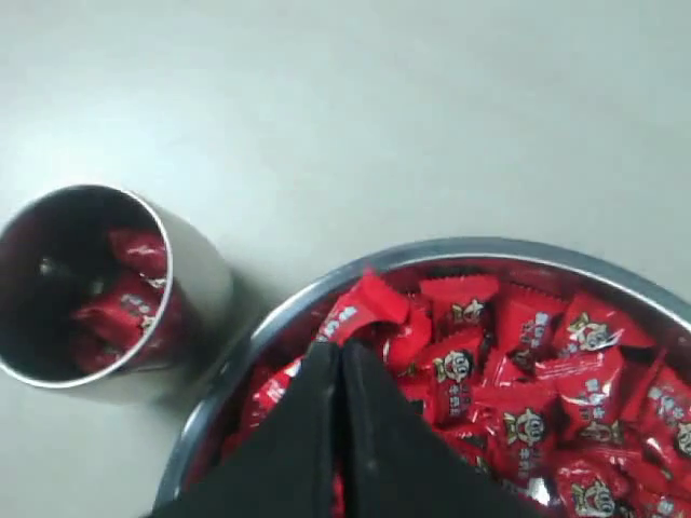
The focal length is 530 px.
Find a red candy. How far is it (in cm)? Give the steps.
Position in the image: (594, 326)
Opposite edges: (597, 299), (603, 347)
Apparent size = √((603 - 597)² + (347 - 299)²) = 48 px
Real size ≈ 1.7 cm
Depth = focal length × real size / apparent size = 530 × 1.7 / 48 = 18.8 cm
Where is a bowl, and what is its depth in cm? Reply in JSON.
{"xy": [282, 337], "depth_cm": 20.0}
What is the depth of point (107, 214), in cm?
19.3
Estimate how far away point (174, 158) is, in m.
0.261
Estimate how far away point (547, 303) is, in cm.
20.5
